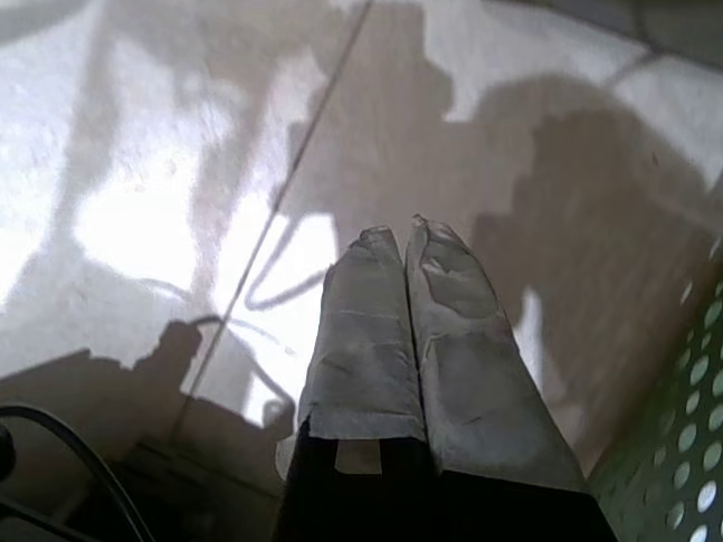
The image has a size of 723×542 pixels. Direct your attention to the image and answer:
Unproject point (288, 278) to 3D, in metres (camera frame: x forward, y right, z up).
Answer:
(0.507, -0.051, -0.006)

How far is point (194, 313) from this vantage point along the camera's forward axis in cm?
50.9

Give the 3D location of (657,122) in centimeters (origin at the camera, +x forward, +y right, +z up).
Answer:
(49.7, 20.1, 10.1)

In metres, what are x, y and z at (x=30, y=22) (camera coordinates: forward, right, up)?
(0.494, -0.229, 0.172)

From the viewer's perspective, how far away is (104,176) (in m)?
0.502

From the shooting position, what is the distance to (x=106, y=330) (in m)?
0.511

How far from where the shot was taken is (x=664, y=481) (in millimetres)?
409

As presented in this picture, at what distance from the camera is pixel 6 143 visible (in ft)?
1.644

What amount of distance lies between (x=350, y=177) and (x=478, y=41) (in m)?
0.126

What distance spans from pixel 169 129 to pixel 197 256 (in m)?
0.090

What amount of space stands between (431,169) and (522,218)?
0.233ft

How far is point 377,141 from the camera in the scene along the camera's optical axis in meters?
0.499

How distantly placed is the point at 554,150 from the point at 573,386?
165 mm

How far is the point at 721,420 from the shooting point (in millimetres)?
388

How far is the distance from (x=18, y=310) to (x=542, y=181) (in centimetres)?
38.1

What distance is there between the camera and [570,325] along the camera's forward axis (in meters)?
0.508

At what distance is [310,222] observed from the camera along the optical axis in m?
0.504

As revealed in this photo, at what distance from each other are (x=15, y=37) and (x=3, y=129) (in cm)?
6.4
